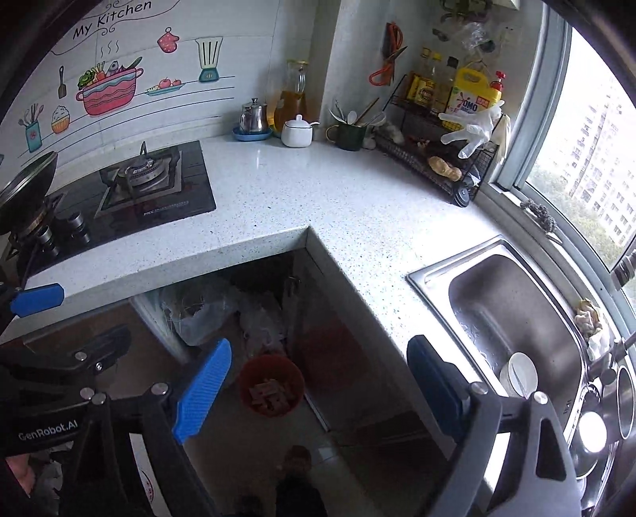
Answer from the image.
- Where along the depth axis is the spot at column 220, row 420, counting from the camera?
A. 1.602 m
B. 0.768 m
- B
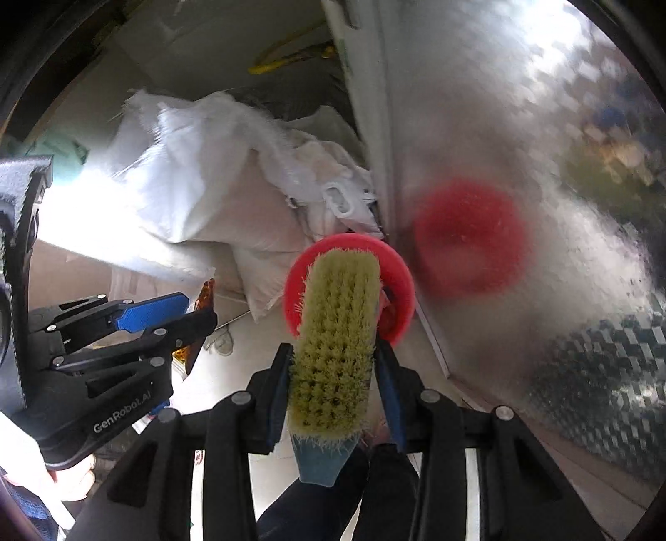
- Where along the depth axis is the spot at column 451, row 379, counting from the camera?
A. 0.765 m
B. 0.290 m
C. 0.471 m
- C
